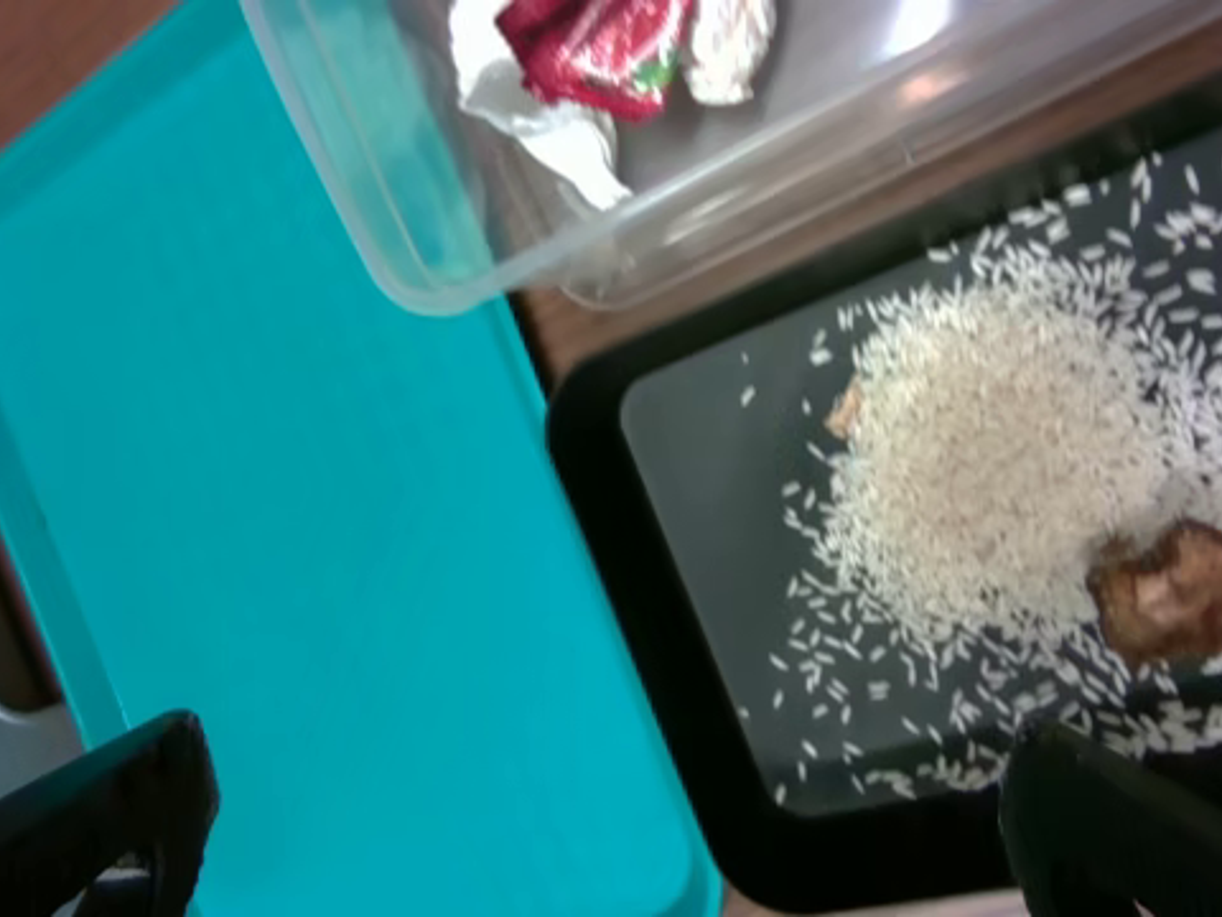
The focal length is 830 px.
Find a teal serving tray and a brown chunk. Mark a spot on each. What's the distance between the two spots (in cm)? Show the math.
Teal serving tray: pixel (232, 513), depth ≈ 36.8 cm
Brown chunk: pixel (1185, 587), depth ≈ 22.1 cm
Difference in the image plane ≈ 32.2 cm
Depth difference = 36.8 - 22.1 = 14.7 cm
Straight-line distance = sqrt(difference in the image plane^2 + depth difference^2) = sqrt(32.2^2 + 14.7^2) = 35.4 cm
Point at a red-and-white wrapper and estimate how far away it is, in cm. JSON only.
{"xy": [612, 49], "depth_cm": 23.0}
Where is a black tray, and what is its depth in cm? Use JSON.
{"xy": [688, 513], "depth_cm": 29.0}
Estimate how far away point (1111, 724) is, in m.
0.250
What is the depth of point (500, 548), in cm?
32.0
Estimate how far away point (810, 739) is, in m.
0.286
